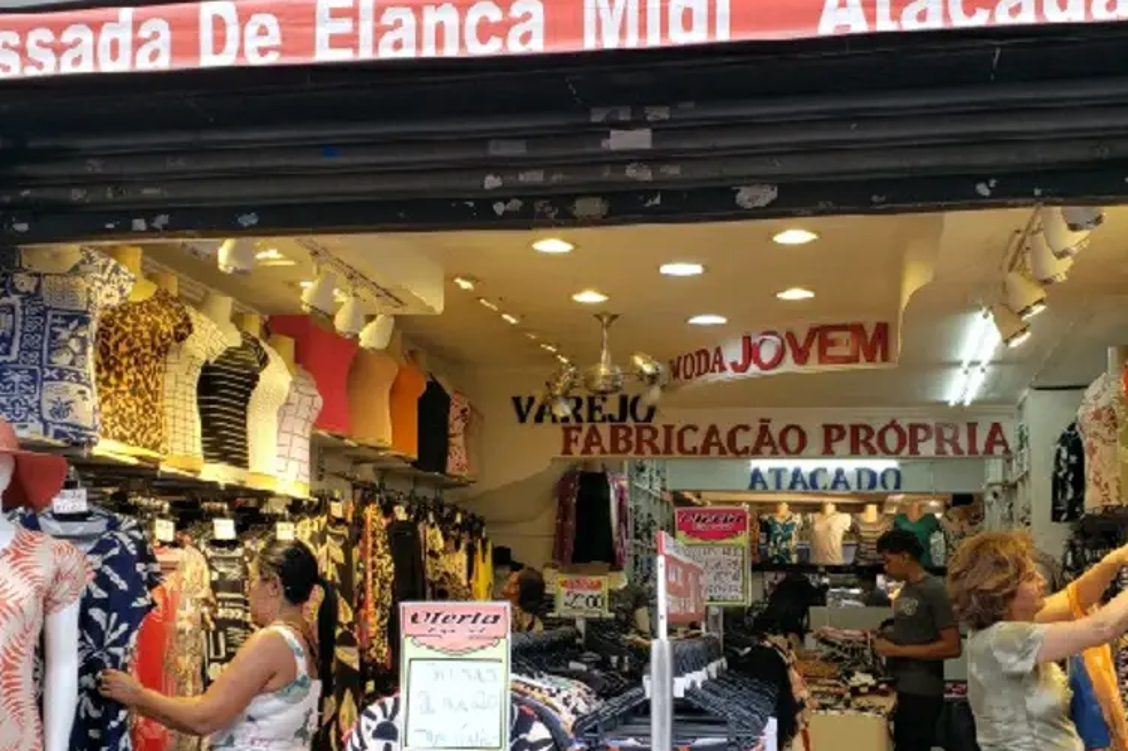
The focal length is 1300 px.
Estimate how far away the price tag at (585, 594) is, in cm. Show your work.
Endpoints: (553, 596), (609, 596)
Real span: about 17.8 cm
Apparent span = 609 - 553 = 56 px
Depth = focal length * real span / apparent span = 1300 * 17.8 / 56 = 413.2 cm
